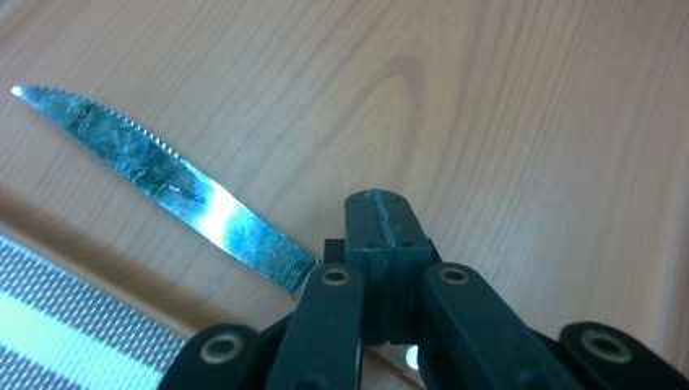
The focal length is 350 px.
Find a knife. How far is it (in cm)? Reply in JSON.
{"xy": [132, 150], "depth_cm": 11.6}
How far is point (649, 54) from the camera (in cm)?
15.4
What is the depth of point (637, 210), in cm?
13.1
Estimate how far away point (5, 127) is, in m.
0.115
